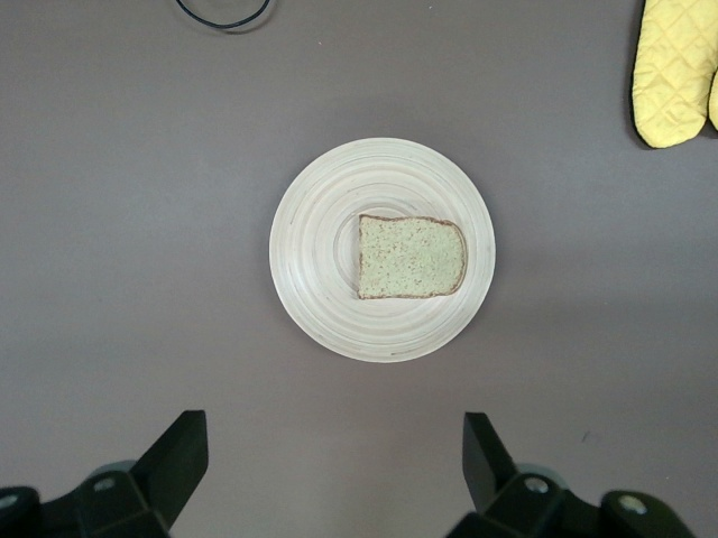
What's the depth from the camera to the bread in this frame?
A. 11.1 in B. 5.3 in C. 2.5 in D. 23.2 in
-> D.
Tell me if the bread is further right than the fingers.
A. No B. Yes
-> B.
